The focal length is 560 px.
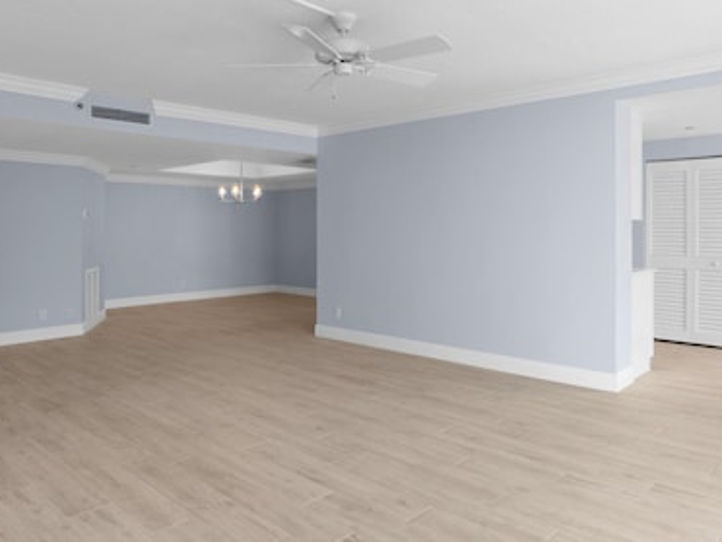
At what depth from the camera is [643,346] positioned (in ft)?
17.9

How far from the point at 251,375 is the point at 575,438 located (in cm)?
289

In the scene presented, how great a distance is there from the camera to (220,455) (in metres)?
3.52

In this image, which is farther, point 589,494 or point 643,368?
point 643,368

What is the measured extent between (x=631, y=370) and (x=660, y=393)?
32 centimetres

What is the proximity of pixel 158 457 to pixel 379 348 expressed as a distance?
3380mm

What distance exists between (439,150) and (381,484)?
3.70 metres

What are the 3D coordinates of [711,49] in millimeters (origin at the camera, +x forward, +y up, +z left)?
(3935, 1564, -2461)

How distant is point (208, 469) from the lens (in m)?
3.32

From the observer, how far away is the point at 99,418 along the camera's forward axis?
13.7 feet

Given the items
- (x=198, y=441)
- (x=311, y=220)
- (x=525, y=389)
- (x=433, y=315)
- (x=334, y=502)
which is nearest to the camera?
(x=334, y=502)

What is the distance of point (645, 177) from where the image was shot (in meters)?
6.97

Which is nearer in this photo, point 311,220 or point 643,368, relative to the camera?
point 643,368

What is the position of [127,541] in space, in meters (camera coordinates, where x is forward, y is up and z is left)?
(2.57, -1.18, 1.04)

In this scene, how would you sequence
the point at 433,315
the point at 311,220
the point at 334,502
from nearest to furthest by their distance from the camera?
the point at 334,502 < the point at 433,315 < the point at 311,220

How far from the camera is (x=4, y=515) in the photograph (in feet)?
9.06

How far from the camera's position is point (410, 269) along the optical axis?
6214mm

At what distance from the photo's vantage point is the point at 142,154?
22.9 feet

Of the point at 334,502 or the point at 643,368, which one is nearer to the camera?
the point at 334,502

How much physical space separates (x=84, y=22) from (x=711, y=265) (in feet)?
22.2

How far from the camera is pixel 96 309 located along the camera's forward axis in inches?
326

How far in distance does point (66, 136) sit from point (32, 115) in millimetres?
910

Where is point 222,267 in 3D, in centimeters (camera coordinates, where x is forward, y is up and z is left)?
(1152, 10, 286)
